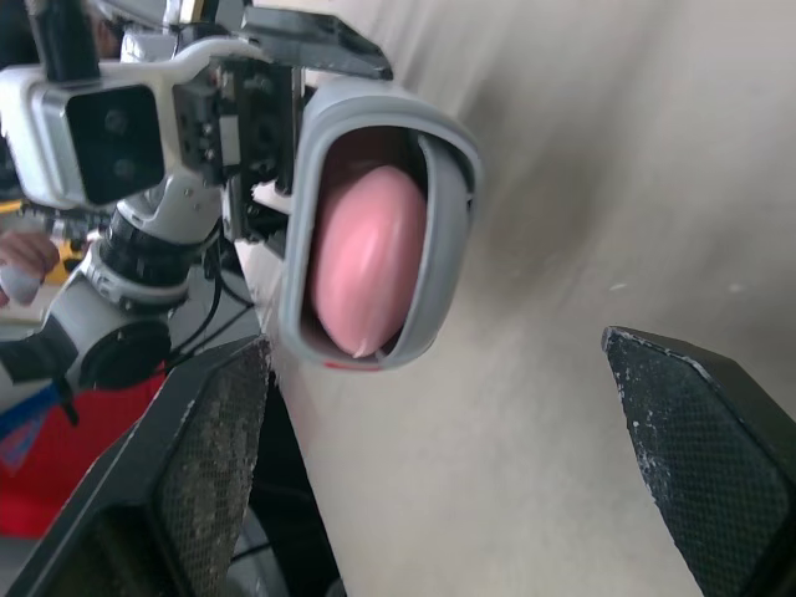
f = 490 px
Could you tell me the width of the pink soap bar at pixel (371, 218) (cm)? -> 2.4
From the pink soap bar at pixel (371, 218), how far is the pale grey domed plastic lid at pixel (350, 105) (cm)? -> 2.4
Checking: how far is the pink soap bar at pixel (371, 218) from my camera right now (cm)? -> 10.2
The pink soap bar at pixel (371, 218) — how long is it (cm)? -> 4.2
